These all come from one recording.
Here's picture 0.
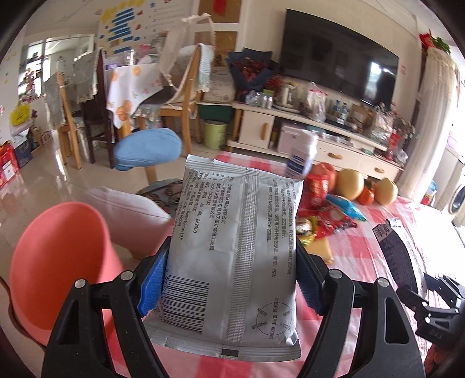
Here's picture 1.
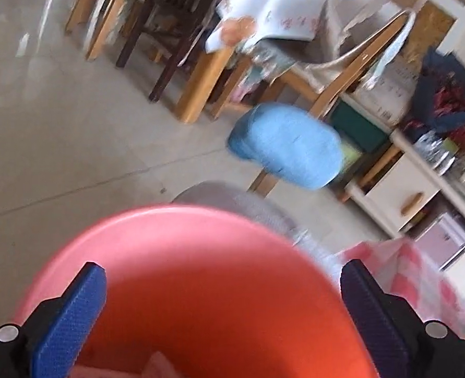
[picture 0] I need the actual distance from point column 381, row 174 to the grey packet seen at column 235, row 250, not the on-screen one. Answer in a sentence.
A straight line from point column 381, row 174 to the grey packet seen at column 235, row 250 would be 1905 millimetres long.
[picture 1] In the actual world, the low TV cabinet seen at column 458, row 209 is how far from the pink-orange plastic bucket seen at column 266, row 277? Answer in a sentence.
Measured point to point, the low TV cabinet seen at column 458, row 209 and the pink-orange plastic bucket seen at column 266, row 277 are 1469 millimetres apart.
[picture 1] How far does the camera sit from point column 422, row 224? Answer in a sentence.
Seen from the camera, point column 422, row 224 lies at a depth of 1329 millimetres.
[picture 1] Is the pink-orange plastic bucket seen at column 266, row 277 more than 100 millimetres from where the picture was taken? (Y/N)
Y
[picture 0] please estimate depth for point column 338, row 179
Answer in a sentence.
Along the camera's viewing axis, point column 338, row 179 is 382 millimetres out.
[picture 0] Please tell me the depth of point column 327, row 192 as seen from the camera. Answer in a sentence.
The scene depth at point column 327, row 192 is 383 millimetres.
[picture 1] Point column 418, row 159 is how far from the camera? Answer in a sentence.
Looking through the camera, point column 418, row 159 is about 1251 millimetres away.
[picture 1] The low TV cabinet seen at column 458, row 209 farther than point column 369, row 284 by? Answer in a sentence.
The low TV cabinet seen at column 458, row 209 is farther from the camera than point column 369, row 284 by 1157 millimetres.
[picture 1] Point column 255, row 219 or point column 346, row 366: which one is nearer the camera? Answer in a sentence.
Of point column 346, row 366 and point column 255, row 219, the one nearer the lens is point column 346, row 366.
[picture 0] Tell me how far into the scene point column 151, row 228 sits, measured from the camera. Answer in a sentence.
Seen from the camera, point column 151, row 228 lies at a depth of 281 millimetres.
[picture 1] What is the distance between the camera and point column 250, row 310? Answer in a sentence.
The camera is separated from point column 250, row 310 by 232 millimetres.
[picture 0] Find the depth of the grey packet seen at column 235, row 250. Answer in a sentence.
The camera is separated from the grey packet seen at column 235, row 250 by 98 millimetres.
